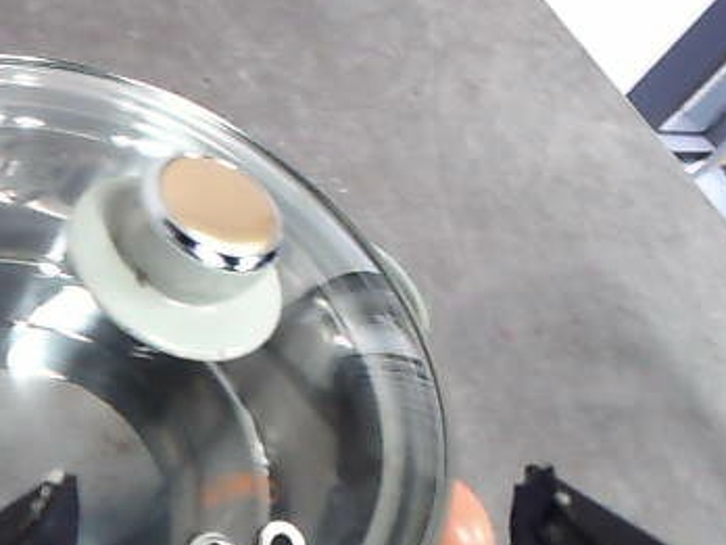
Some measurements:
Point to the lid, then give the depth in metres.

(97, 374), 0.402 m

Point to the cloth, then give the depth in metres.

no cloth in this image

